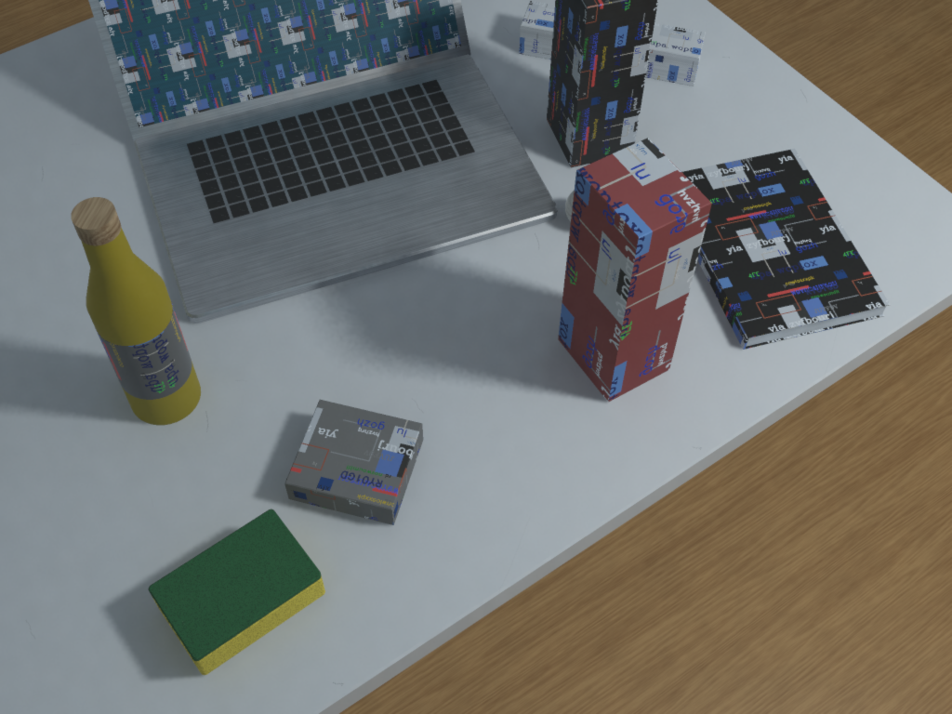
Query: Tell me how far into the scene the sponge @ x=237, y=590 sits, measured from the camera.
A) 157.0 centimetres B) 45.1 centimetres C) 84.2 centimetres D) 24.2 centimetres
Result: C
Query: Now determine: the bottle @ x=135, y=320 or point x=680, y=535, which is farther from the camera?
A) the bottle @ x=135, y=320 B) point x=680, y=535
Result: B
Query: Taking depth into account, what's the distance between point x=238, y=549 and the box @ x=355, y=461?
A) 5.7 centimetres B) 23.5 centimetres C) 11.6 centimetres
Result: C
